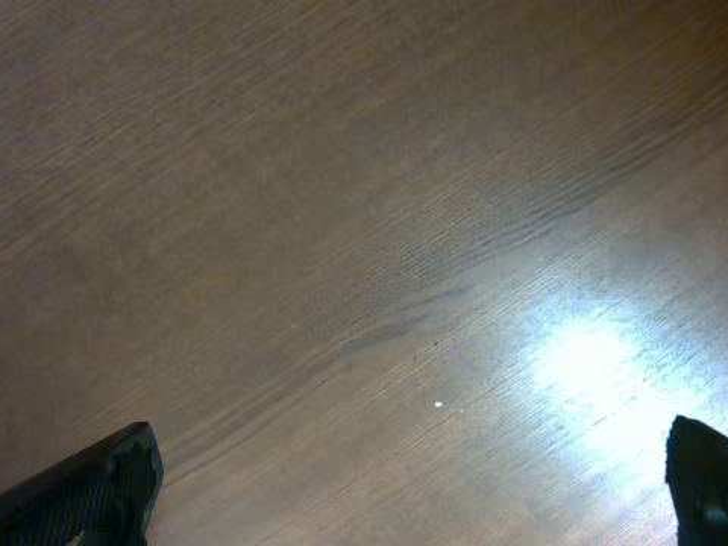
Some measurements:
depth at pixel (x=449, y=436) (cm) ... 35
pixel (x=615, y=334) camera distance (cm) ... 36
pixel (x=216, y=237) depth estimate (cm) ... 31
